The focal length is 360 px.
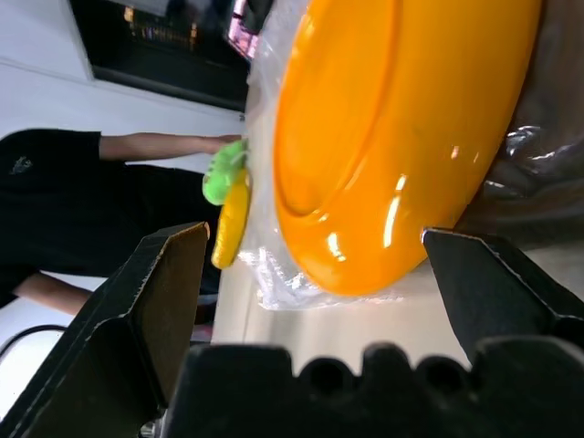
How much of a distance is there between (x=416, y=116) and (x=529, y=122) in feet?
0.092

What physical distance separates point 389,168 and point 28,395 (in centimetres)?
9.7

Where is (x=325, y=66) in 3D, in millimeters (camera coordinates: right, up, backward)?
(20, 82, -194)

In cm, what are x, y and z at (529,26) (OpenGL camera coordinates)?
(6.2, 4.9, -9.1)

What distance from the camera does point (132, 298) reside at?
0.060 m

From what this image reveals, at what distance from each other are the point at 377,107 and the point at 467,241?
0.165 ft

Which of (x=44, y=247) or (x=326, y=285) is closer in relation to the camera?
(x=326, y=285)

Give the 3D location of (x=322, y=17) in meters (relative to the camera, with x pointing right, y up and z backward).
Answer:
(0.019, 0.111, -0.198)

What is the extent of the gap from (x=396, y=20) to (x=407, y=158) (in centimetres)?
4.3

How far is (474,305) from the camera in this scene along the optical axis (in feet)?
0.257

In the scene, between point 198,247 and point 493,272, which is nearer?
point 493,272

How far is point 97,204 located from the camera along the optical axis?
2.897 feet

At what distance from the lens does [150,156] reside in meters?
0.925

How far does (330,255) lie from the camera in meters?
0.142

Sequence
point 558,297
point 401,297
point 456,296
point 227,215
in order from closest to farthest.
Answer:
point 558,297, point 456,296, point 401,297, point 227,215

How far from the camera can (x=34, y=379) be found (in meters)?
0.051

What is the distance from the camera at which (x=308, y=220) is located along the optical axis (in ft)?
0.507

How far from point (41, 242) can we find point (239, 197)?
26.72 inches

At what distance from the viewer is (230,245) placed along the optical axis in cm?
46.1

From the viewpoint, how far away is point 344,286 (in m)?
0.142

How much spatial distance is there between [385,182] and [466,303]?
0.043 meters

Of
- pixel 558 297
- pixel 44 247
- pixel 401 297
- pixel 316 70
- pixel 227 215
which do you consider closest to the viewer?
pixel 558 297

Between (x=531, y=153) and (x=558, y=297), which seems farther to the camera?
(x=531, y=153)
